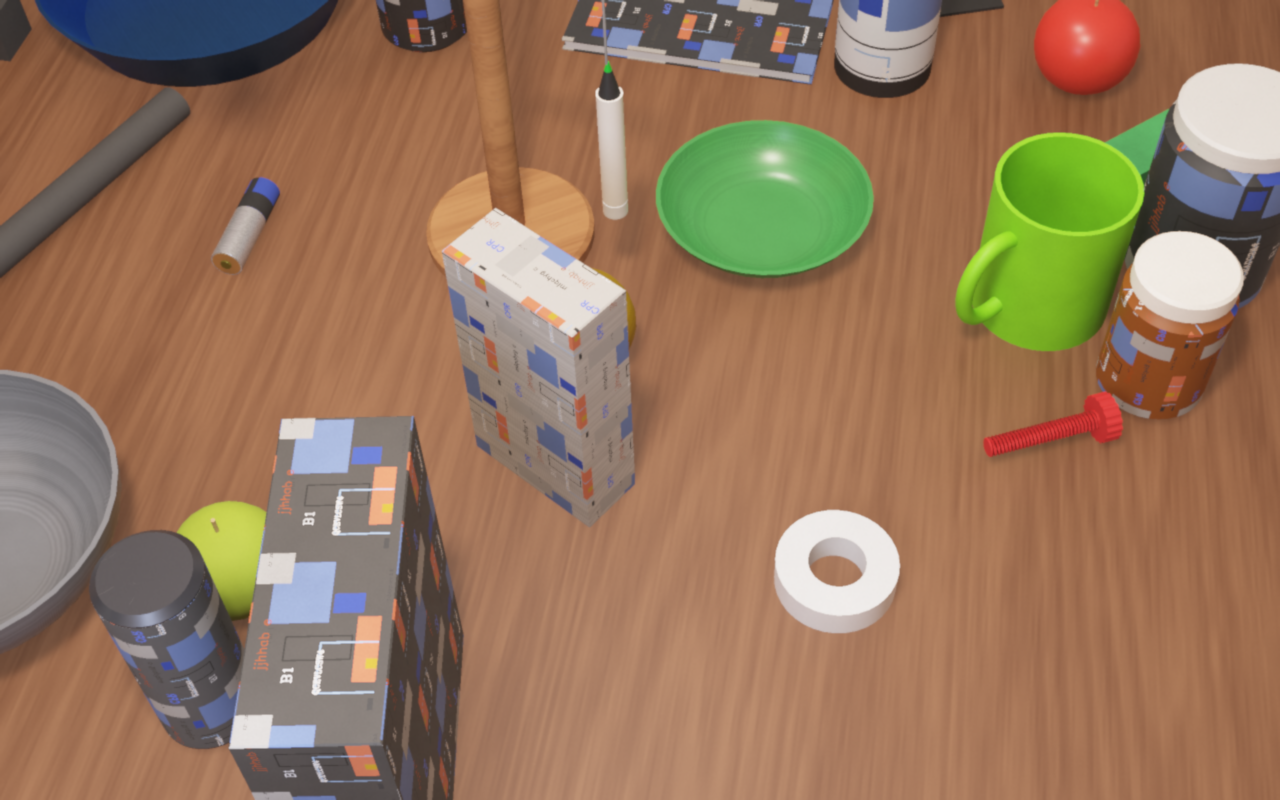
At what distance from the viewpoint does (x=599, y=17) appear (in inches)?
46.07

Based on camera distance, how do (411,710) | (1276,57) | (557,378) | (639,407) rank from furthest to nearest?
(1276,57)
(639,407)
(557,378)
(411,710)

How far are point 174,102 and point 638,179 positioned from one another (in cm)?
32.8

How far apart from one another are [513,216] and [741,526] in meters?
0.26

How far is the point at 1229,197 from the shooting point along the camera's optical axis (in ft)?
2.98

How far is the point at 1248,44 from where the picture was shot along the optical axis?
1147 millimetres

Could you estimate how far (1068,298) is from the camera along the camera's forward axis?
0.94m

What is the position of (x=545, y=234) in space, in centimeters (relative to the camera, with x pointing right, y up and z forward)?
(-6.1, 10.7, 103.0)

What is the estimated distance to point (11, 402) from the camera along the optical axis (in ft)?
3.00

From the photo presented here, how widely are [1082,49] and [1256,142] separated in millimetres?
207

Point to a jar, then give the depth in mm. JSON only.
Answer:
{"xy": [1219, 169], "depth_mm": 901}

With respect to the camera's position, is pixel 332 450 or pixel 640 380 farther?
pixel 640 380

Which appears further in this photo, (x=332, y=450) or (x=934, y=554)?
(x=934, y=554)

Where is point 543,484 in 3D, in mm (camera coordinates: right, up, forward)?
(-55, -48, 912)

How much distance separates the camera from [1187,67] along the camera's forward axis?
1134 millimetres

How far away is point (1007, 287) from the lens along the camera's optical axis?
37.47 inches

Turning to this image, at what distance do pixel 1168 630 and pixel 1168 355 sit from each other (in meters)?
0.15

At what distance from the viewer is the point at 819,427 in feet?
3.11

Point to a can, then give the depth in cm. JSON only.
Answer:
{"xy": [172, 633], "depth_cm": 73.7}
